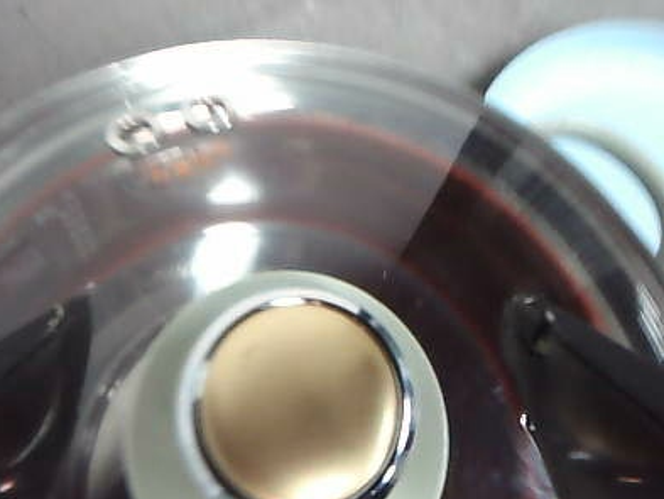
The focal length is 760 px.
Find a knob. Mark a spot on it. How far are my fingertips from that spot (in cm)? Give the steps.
Where the fingertips would meet: pixel (299, 318), depth ≈ 13.3 cm
Knob: pixel (299, 408), depth ≈ 15.1 cm
Forward = object depth - fingertip depth = 15.1 - 13.3 = 1.8 cm
Right of the fingertips ≈ 0.0 cm
Down from the fingertips ≈ 2.1 cm
Straight-line distance = sqrt(forward^2 + right^2 + down^2) = sqrt(1.8^2 + 0.0^2 + 2.1^2) = 2.8 cm
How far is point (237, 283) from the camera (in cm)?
17.3
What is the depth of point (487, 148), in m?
0.254
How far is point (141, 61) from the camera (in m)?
0.251
